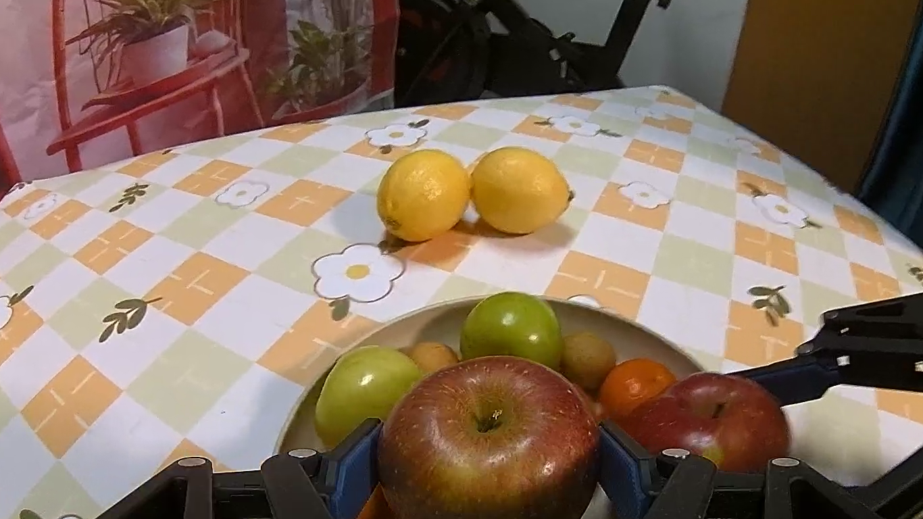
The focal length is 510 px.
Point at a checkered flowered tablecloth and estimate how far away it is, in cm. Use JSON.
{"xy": [160, 292], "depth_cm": 27.4}
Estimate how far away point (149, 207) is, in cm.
34.7
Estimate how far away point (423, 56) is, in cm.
132.2
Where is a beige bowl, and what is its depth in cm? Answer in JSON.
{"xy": [651, 344], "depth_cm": 23.5}
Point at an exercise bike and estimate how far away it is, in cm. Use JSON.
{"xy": [532, 22], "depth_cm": 108.2}
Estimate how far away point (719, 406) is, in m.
0.159
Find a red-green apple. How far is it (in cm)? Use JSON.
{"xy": [489, 449], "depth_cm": 12.0}
